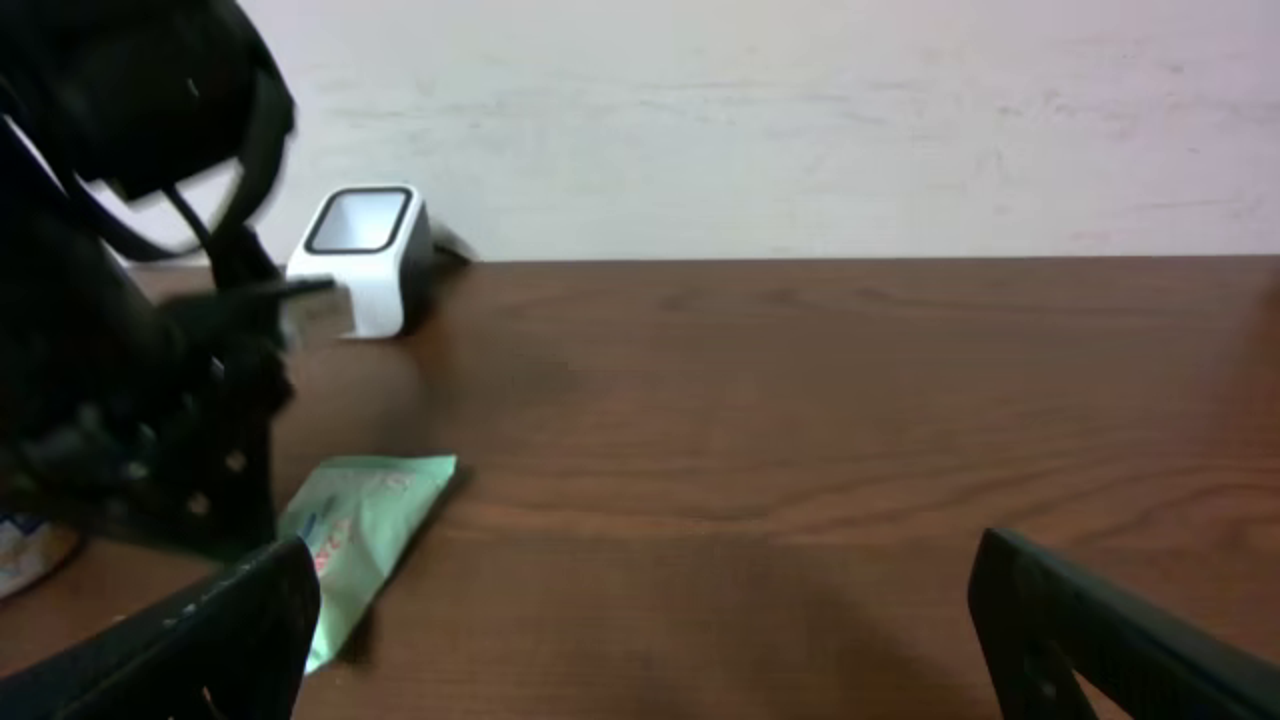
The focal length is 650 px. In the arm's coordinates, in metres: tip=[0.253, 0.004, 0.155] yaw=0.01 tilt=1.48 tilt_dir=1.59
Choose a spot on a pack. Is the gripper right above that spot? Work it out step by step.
Pack: pixel (361, 525)
Where the gripper would land: below the picture
Error right in the picture ≈ -0.131 m
Error up in the picture ≈ 0.148 m
Picture right, in the arm's axes = (cos(yaw), sin(yaw)) = (cos(0.01), sin(0.01)) = (1.000, 0.010)
Picture up, in the arm's axes = (-sin(yaw), cos(yaw)) = (-0.010, 1.000)
Move = error right × picture right + error up × picture up = -0.131 × (1.000, 0.010) + 0.148 × (-0.010, 1.000) = (-0.132, 0.147) m
New position = tip + move = (0.253, 0.004) + (-0.132, 0.147) = (0.121, 0.151) m
Length of the move = √((-0.132)² + 0.147²) = 0.198 m
Lined up (within 0.02 m)? 0.198 ≥ 0.02, so no
